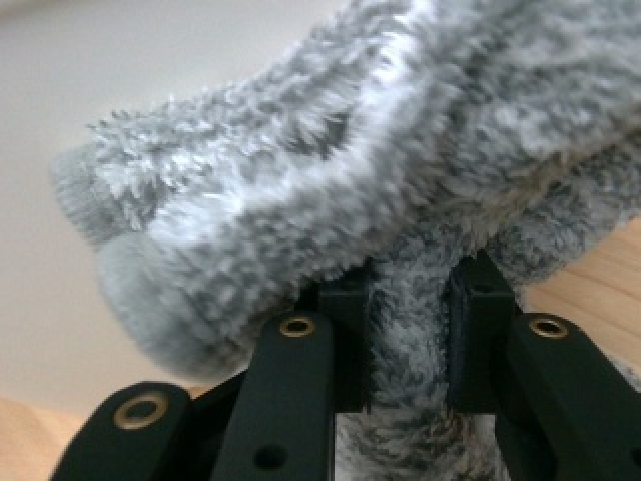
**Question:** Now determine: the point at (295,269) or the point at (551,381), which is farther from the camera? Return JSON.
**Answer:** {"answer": "point at (295,269)"}

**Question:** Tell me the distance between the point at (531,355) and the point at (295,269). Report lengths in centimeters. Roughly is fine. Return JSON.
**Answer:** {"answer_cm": 4}

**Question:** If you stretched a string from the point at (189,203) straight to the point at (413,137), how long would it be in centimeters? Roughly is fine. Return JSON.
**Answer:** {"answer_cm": 4}

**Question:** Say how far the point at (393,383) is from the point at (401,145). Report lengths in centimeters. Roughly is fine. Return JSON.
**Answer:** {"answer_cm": 4}

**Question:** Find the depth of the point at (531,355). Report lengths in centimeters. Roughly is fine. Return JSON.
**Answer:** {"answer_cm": 6}

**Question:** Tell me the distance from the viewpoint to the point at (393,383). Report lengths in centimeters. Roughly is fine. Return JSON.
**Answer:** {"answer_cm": 8}

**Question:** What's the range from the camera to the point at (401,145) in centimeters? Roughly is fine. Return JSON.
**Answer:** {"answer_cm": 7}

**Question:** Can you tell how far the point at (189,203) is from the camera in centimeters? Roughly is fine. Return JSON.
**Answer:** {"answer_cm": 8}

